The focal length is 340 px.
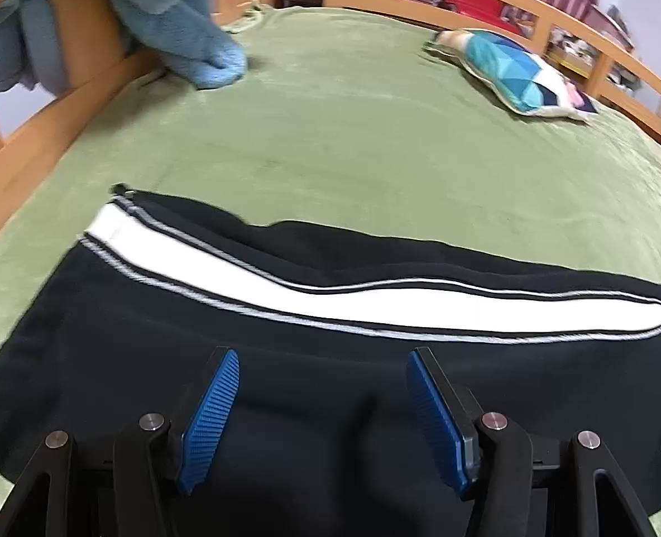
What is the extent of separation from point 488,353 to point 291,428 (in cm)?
12.6

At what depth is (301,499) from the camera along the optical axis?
13.0cm

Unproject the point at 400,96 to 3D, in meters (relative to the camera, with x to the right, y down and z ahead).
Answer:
(0.111, -0.271, 0.489)

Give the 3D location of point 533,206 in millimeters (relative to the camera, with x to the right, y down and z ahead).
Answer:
(241, -73, 353)

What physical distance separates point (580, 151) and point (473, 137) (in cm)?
29.2

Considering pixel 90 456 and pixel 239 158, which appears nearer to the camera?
pixel 90 456

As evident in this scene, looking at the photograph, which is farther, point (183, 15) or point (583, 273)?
point (183, 15)

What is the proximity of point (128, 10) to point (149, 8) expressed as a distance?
42 millimetres

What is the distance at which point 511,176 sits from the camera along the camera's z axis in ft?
1.277

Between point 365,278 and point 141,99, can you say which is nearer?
point 365,278

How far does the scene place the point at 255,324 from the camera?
0.629 feet

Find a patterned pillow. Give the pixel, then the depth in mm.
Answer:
[512, 71], 521 mm

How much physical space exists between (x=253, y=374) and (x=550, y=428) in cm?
17.7

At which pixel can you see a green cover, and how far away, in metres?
[356,147], 0.372 metres

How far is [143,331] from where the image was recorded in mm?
175

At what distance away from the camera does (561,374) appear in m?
0.183

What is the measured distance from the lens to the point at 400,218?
303 mm

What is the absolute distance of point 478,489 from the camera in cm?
6.0

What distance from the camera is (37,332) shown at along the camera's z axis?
155mm
